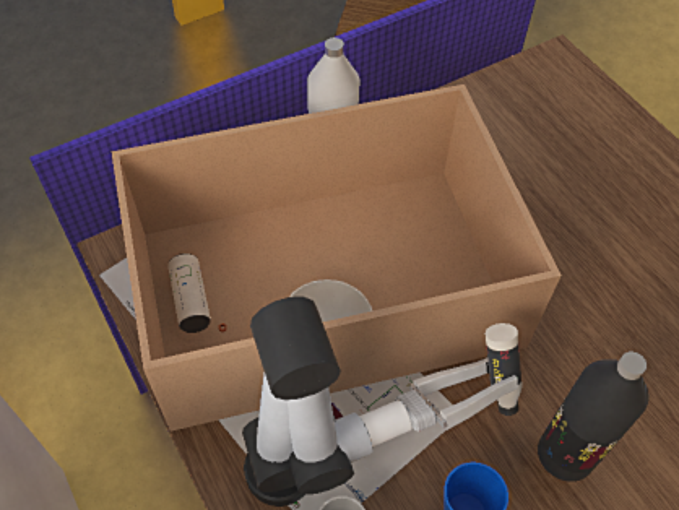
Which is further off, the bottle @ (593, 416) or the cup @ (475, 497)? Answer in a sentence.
Ranking the bottle @ (593, 416) and the cup @ (475, 497) by depth, the farther comes out as the cup.

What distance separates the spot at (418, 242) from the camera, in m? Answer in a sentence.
Relative to the camera, the spot at (418, 242) sits at a depth of 1.43 m.

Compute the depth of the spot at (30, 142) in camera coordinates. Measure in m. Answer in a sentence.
The spot at (30, 142) lies at roughly 2.72 m from the camera.

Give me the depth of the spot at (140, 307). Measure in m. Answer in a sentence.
The range from the camera to the spot at (140, 307) is 1.09 m.

